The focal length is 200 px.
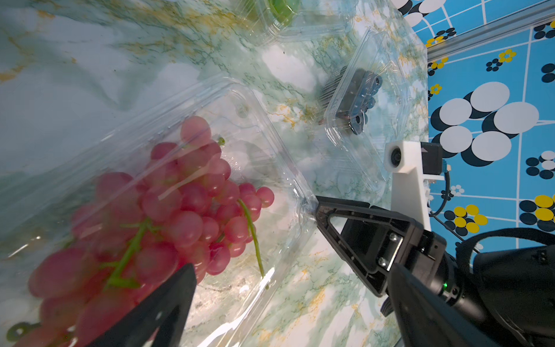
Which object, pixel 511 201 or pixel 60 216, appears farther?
pixel 511 201

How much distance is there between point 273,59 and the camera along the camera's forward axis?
0.728 ft

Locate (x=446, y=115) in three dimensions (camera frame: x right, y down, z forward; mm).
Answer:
(549, -176, 601)

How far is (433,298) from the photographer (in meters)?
0.071

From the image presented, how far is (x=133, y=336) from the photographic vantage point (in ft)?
0.216

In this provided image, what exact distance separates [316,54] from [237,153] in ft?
0.592

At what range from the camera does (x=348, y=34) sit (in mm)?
316

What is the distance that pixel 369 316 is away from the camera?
1.176 ft

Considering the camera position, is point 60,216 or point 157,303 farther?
point 60,216

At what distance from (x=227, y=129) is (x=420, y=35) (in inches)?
27.68

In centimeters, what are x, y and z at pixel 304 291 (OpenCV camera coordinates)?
(3.5, 14.0, 25.8)

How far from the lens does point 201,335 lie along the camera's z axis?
18.2 centimetres

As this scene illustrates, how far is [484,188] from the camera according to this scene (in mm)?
537

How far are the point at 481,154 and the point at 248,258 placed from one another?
2.357 feet

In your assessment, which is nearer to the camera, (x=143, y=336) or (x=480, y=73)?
(x=143, y=336)

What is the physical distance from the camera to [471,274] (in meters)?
0.166

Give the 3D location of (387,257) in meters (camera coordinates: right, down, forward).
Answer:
(0.090, 0.064, 0.161)

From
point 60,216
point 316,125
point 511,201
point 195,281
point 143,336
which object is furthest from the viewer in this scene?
point 511,201

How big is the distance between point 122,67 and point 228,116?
0.270 feet

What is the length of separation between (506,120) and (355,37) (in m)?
0.530

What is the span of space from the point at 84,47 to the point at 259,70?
0.447ft

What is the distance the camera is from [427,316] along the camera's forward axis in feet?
0.229

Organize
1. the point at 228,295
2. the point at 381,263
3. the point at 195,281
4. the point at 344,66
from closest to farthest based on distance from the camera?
1. the point at 195,281
2. the point at 381,263
3. the point at 228,295
4. the point at 344,66
